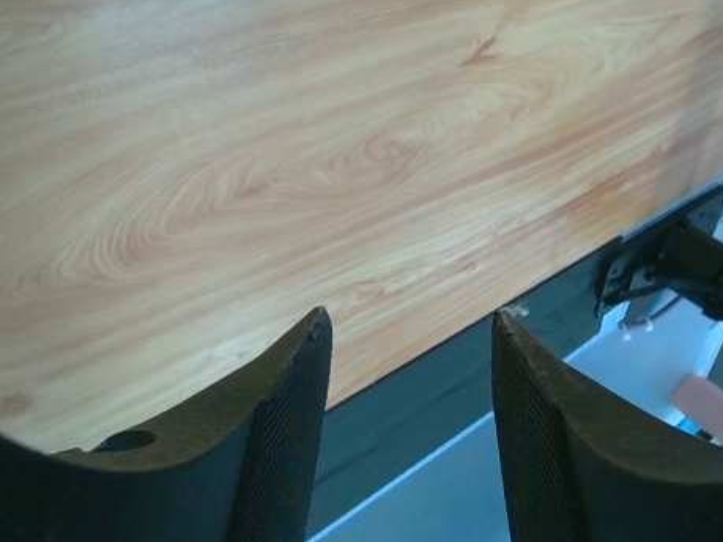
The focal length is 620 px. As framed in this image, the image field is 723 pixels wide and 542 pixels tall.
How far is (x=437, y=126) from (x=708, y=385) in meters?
0.82

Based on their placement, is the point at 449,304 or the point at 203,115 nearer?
the point at 203,115

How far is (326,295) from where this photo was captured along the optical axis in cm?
33.4

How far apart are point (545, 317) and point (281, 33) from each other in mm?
346

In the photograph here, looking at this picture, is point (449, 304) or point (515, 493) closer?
point (515, 493)

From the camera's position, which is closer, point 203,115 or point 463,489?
point 203,115

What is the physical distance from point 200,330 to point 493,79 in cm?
19.6

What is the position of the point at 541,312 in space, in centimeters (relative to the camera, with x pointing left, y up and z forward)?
(-14.6, -3.4, 49.3)

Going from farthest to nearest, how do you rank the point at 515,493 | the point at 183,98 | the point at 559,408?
the point at 183,98
the point at 515,493
the point at 559,408

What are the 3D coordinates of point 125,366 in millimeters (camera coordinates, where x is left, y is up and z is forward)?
(103, -42, 281)

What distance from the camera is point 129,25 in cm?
20.5

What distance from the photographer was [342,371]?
1.241ft

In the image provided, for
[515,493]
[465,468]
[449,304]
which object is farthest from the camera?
[465,468]

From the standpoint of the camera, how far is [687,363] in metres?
0.86

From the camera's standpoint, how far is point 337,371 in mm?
376

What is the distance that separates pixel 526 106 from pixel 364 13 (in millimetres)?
134

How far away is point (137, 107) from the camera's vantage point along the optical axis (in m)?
0.22

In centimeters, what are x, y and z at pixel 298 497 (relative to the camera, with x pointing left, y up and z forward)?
(1.1, -3.9, 11.0)

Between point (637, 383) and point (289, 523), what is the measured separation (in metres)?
0.76

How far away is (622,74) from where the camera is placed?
0.39 metres

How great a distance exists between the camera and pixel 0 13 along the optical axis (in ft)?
0.60

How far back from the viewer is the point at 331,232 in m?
0.31

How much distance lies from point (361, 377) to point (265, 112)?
7.79 inches
